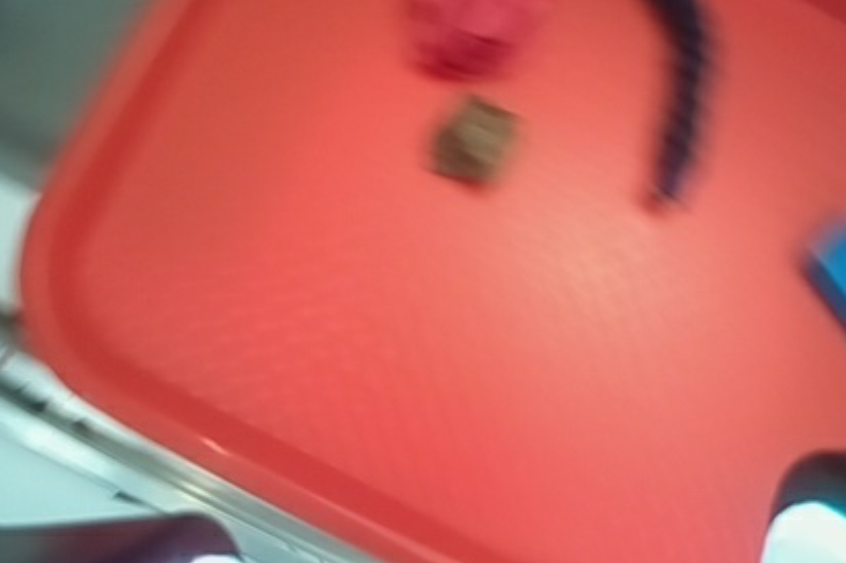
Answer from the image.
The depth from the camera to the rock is 25 cm.
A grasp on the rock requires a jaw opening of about 3 cm.
